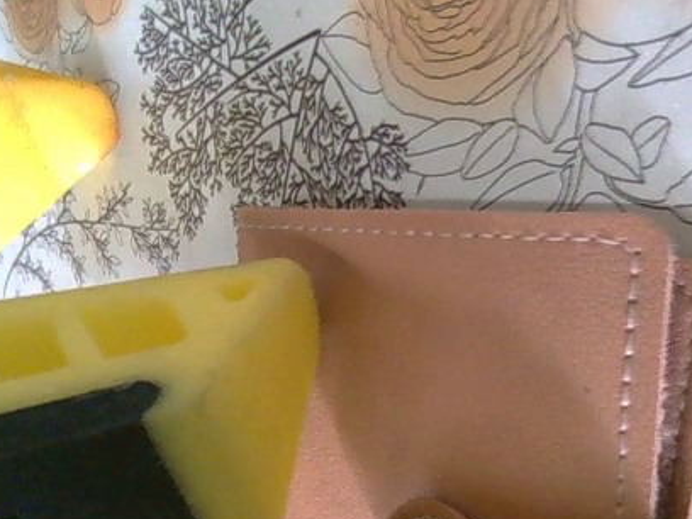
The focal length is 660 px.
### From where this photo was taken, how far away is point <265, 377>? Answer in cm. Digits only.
7.8

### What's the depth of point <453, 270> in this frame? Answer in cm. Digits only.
8.7

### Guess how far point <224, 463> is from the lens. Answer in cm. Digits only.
6.9

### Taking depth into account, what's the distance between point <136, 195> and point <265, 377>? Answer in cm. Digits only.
10.2

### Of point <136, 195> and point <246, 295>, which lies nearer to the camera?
point <246, 295>

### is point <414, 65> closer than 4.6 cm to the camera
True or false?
false

